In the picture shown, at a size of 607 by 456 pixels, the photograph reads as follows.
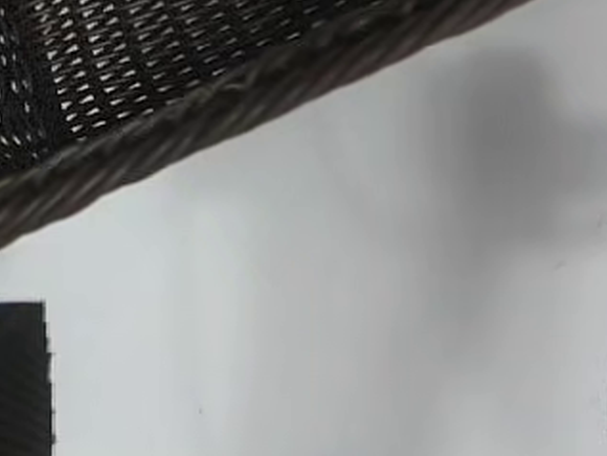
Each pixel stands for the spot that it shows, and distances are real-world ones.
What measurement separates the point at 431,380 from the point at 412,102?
3.89 inches

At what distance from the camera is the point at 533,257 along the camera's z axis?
1.099 ft

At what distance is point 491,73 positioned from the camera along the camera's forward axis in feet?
1.138

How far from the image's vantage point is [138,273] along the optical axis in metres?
0.398

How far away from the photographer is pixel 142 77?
404 millimetres

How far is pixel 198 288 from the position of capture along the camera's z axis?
38.6cm

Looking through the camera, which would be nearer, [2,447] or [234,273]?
[2,447]

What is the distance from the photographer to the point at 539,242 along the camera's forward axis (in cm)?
33.4

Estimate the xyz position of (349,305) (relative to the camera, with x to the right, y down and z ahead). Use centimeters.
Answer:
(1.7, 2.8, 36.0)

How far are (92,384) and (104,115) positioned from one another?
0.355 feet

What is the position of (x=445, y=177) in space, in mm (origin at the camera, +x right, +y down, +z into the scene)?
(51, -18, 350)

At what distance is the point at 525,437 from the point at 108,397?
0.164 metres

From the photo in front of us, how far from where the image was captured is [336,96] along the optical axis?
37.1 centimetres

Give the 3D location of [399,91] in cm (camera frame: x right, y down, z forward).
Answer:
(3.6, -5.1, 36.1)

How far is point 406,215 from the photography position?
35.4 cm

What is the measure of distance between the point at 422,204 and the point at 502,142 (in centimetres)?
3.6

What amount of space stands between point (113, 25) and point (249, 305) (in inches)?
5.33

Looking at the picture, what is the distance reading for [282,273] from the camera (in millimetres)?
372

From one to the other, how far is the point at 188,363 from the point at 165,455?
0.115 ft

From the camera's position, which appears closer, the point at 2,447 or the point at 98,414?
the point at 2,447
